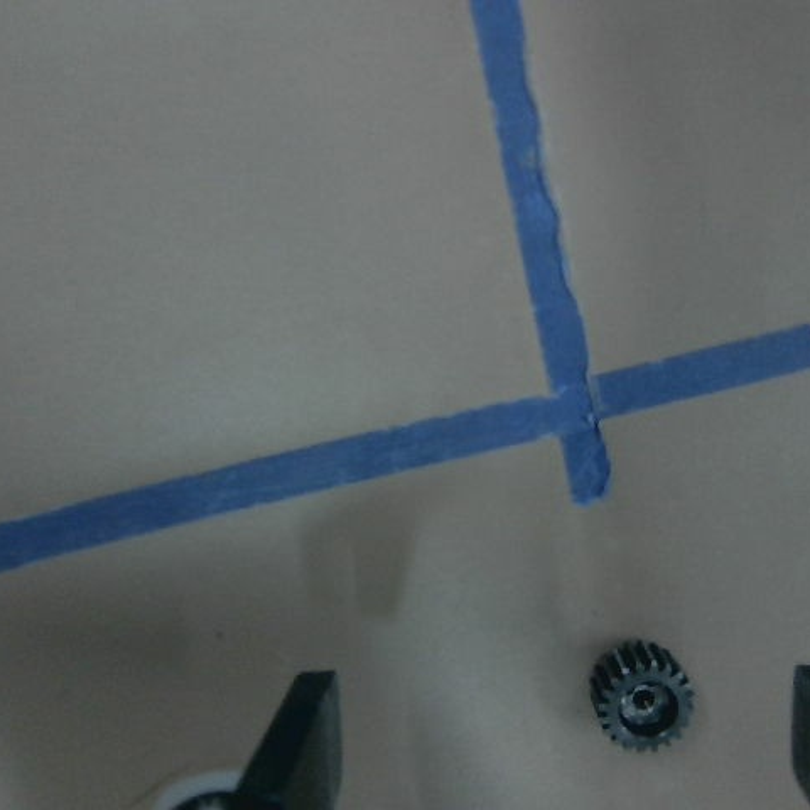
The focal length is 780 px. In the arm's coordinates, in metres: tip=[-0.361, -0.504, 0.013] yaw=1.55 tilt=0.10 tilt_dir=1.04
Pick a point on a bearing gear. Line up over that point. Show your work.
Bearing gear: at (645, 694)
Spot straight below the gripper: (548, 647)
Offset right in the picture ≈ 0.021 m
Offset up in the picture ≈ -0.010 m
Picture right, in the arm's axes = (cos(yaw), sin(yaw)) = (cos(1.55), sin(1.55)) = (0.021, 1.000)
Picture up, in the arm's axes = (-sin(yaw), cos(yaw)) = (-1.000, 0.021)
Move = offset right × picture right + offset up × picture up = 0.021 × (0.021, 1.000) + (-0.010) × (-1.000, 0.021) = (0.010, 0.021) m
Target = tip + move = (-0.361, -0.504) + (0.010, 0.021) = (-0.351, -0.483) m
Distance to move = √(0.010² + 0.021²) = 0.023 m
Lined up before the move (within 0.02 m)? 0.023 ≥ 0.02, so no
